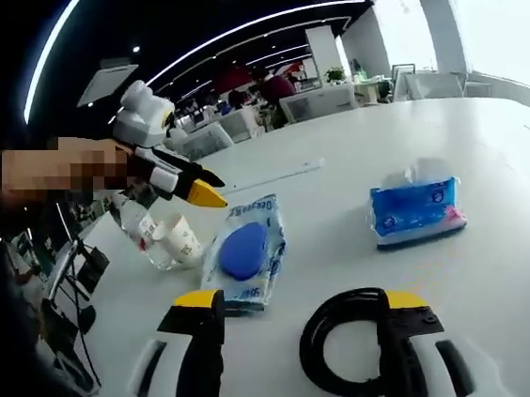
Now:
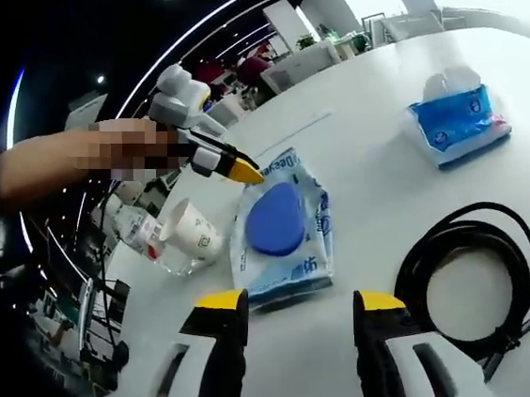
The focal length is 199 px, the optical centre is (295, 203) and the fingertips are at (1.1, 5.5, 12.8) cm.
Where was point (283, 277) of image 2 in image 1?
[235, 295]
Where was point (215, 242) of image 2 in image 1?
[195, 253]
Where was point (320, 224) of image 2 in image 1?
[271, 266]
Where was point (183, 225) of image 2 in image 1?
[174, 233]
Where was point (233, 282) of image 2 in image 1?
[200, 288]
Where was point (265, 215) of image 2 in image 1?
[236, 245]
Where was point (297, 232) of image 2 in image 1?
[254, 266]
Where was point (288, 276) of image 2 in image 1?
[238, 295]
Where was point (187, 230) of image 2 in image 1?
[176, 237]
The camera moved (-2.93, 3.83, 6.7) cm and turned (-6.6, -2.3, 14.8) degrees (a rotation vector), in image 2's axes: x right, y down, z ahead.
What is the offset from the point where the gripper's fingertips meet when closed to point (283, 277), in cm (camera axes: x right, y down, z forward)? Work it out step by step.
Same point in image 1: (235, 295)
Lens distortion: too large to triangulate
Depth: about 18.5 cm
Right of the camera: about -1.2 cm
Down from the camera: about 7.3 cm
From the fingertips = (right, down, depth) - fingertips = (-1.2, 7.3, 18.5) - (1.1, 5.5, 12.8) = (-2.3, 1.8, 5.7) cm
Between the fingers? no
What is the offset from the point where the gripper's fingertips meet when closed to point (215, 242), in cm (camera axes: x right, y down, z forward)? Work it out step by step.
Same point in image 1: (195, 253)
Lens distortion: too large to triangulate
Depth: about 27.2 cm
Right of the camera: about -11.8 cm
Down from the camera: about 5.8 cm
From the fingertips = (right, down, depth) - fingertips = (-11.8, 5.8, 27.2) - (1.1, 5.5, 12.8) = (-12.9, 0.3, 14.4) cm
Between the fingers? no
